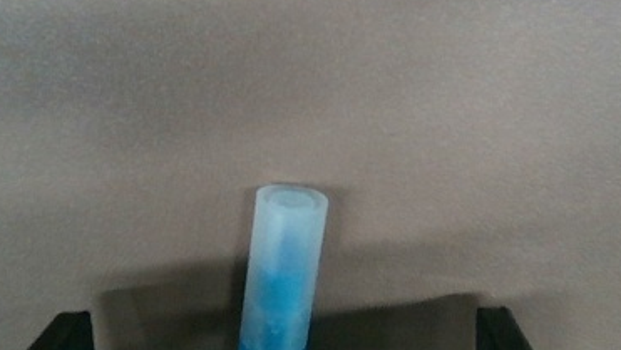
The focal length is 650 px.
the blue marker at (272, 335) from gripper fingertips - 0.025 metres.
